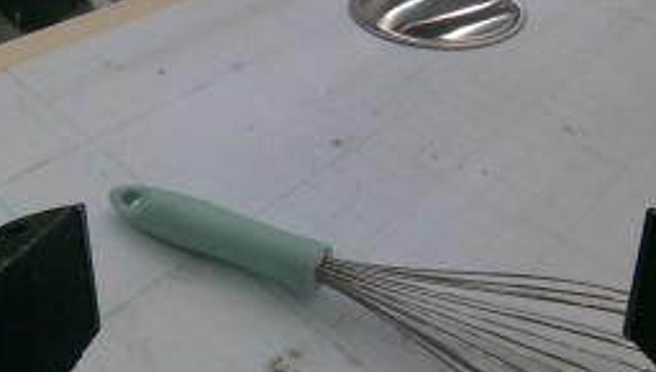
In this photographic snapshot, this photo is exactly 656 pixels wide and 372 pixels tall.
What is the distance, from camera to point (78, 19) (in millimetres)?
477

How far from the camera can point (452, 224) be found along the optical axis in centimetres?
29.5

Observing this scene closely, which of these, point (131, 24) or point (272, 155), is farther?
point (131, 24)

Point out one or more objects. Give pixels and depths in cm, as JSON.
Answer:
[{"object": "pale green handle", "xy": [224, 237], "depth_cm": 26.1}]

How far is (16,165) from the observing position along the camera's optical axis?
0.329 meters

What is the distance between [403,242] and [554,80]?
7.87 inches

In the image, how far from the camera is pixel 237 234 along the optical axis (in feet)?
0.853

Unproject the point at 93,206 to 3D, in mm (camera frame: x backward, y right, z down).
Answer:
(-303, -130, 11)

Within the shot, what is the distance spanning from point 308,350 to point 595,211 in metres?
0.175

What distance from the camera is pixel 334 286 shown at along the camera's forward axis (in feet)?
0.838

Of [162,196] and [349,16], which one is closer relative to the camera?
[162,196]

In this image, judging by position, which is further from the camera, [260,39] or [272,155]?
[260,39]

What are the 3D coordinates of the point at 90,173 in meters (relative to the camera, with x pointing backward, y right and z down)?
(-0.324, -0.141, -0.008)

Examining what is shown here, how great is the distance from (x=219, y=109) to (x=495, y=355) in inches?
9.28

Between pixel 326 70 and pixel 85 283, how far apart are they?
0.342 metres

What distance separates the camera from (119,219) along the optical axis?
295 mm

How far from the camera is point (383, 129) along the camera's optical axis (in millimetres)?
358

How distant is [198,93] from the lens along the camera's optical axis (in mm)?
390
